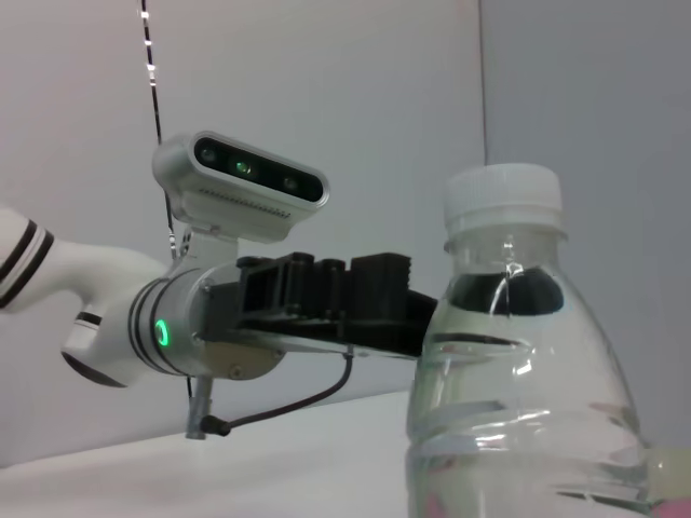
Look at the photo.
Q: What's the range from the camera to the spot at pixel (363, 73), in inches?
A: 31.2 inches
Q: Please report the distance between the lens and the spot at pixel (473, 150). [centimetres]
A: 84.6 centimetres
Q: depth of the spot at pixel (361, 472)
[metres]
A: 0.617 metres
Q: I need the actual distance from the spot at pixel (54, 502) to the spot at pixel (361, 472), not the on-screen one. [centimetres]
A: 28.0 centimetres
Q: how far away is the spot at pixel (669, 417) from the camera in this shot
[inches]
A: 22.9 inches
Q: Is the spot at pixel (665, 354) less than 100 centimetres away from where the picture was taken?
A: Yes
